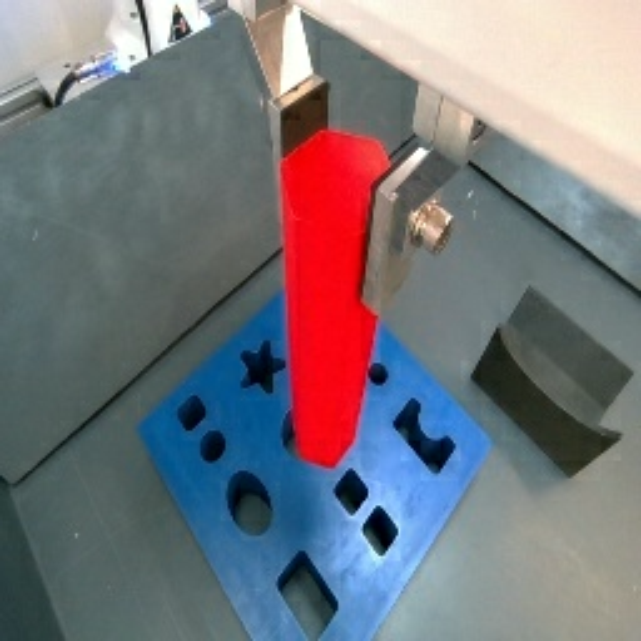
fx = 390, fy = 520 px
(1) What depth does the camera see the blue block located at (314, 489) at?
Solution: Approx. 33.0 cm
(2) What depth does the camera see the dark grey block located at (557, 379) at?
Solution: Approx. 42.8 cm
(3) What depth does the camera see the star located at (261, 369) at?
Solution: Approx. 40.9 cm
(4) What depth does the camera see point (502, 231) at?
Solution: Approx. 53.5 cm
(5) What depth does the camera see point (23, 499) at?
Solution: Approx. 36.9 cm
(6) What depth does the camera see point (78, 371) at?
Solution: Approx. 38.7 cm
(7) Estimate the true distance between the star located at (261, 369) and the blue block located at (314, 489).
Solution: Approx. 11.8 cm
